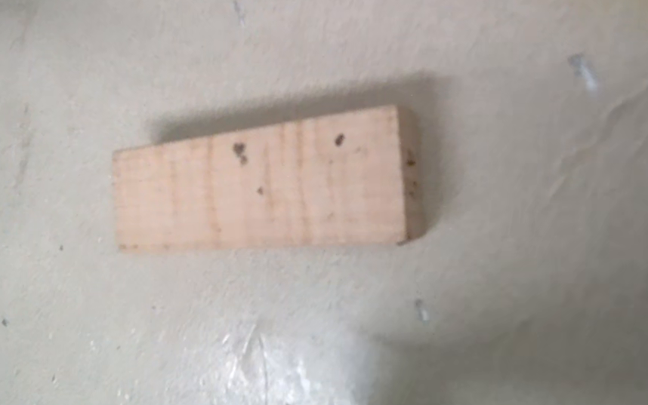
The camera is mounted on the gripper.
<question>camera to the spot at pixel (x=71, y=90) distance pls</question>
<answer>About 0.152 m</answer>
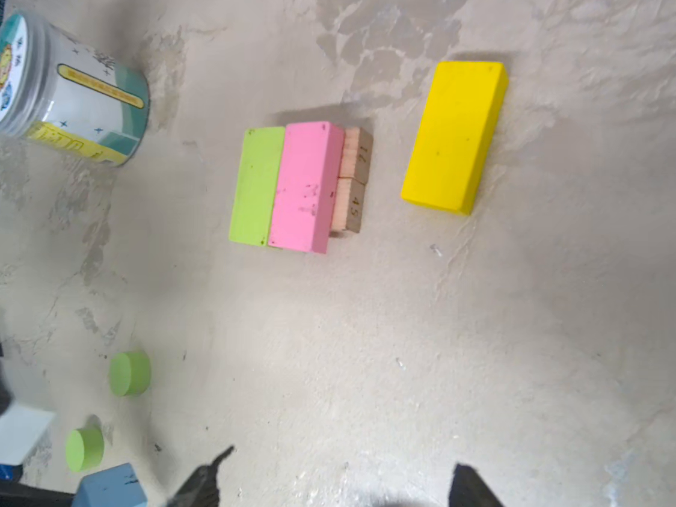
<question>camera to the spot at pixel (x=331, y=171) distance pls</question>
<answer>About 0.204 m</answer>
